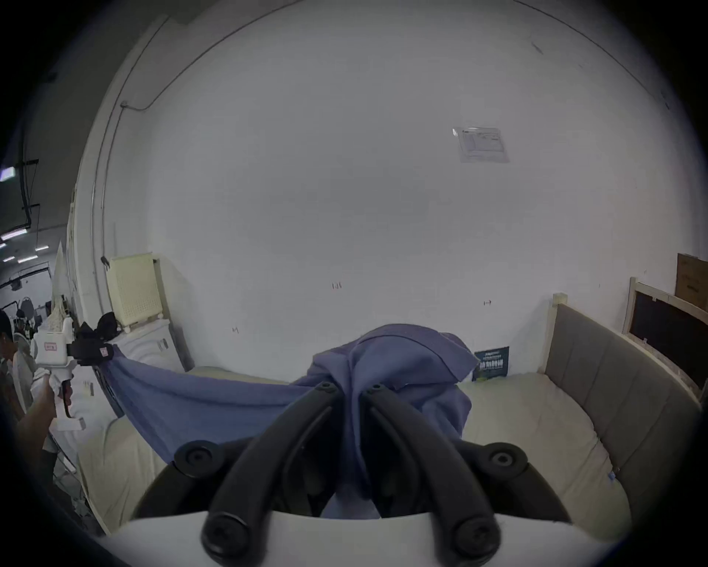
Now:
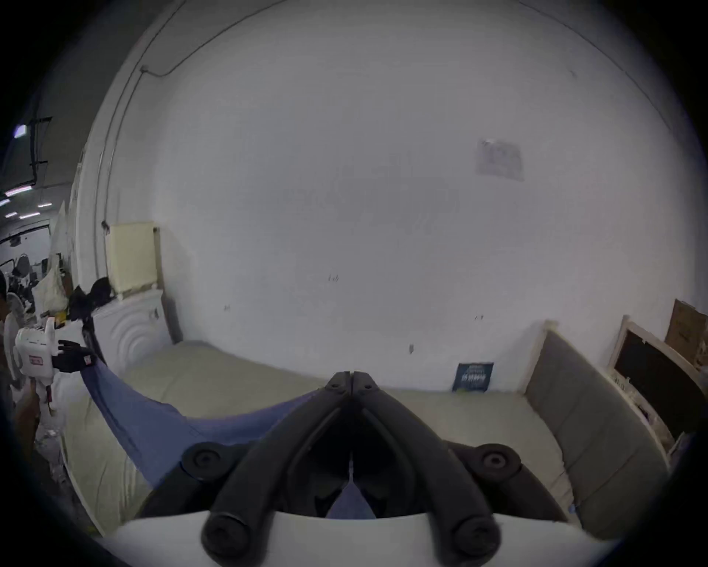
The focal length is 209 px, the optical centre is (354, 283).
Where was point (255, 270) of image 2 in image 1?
[259, 287]
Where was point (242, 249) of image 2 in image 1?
[244, 268]
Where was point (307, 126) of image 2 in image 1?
[292, 140]
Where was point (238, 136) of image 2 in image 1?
[226, 159]
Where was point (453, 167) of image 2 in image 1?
[438, 158]
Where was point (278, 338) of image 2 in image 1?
[289, 353]
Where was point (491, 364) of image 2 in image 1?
[507, 348]
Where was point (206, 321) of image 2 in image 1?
[215, 345]
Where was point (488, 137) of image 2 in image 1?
[467, 125]
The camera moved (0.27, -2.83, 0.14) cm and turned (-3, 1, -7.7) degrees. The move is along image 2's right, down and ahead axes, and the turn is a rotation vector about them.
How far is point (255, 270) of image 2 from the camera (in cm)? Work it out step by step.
Same point in image 1: (259, 287)
Lens distortion: small
With the camera's turn undone = (259, 287) rotated by (3, -1, 7.7) degrees = (255, 263)
Disparity in y = 263 - 270 = -7 px, too small to triangulate
Estimated depth: about 93.0 cm
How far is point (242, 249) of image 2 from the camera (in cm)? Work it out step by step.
Same point in image 1: (244, 268)
Lens distortion: too large to triangulate
Estimated depth: about 92.7 cm
